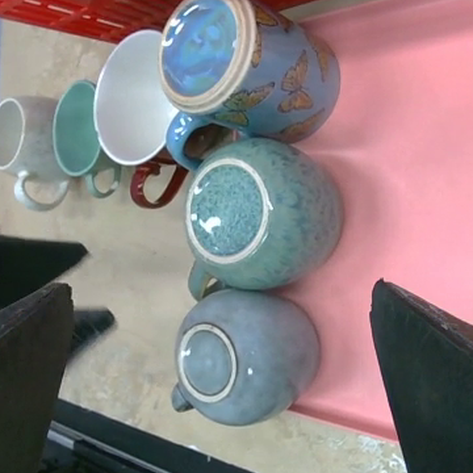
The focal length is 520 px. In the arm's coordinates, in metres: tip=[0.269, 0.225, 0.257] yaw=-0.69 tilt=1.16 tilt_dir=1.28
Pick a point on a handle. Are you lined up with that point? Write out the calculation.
Handle: at (20, 188)
Where the gripper would land if lowered straight down: (470, 296)
Offset right in the picture ≈ -0.409 m
Offset up in the picture ≈ 0.114 m
Picture right, in the arm's axes = (cos(yaw), sin(yaw)) = (cos(-0.69), sin(-0.69)) = (0.771, -0.637)
Picture up, in the arm's axes = (-sin(yaw), cos(yaw)) = (0.637, 0.771)
Move = offset right × picture right + offset up × picture up = -0.409 × (0.771, -0.637) + 0.114 × (0.637, 0.771) = (-0.243, 0.348) m
Target = tip + move = (0.269, 0.225) + (-0.243, 0.348) = (0.026, 0.573) m
Length of the move = √((-0.243)² + 0.348²) = 0.424 m
Lined up (within 0.02 m)? 0.424 ≥ 0.02, so no
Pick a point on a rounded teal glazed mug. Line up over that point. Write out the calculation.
Rounded teal glazed mug: at (262, 205)
Where the gripper would land if lowered straight down: (470, 296)
Offset right in the picture ≈ -0.097 m
Offset up in the picture ≈ 0.058 m
Picture right, in the arm's axes = (cos(yaw), sin(yaw)) = (cos(-0.69), sin(-0.69)) = (0.771, -0.637)
Picture up, in the arm's axes = (-sin(yaw), cos(yaw)) = (0.637, 0.771)
Move = offset right × picture right + offset up × picture up = -0.097 × (0.771, -0.637) + 0.058 × (0.637, 0.771) = (-0.038, 0.107) m
Target = tip + move = (0.269, 0.225) + (-0.038, 0.107) = (0.231, 0.332) m
Length of the move = √((-0.038)² + 0.107²) = 0.114 m
Already lined up (within 0.02 m)? 0.114 ≥ 0.02, so no
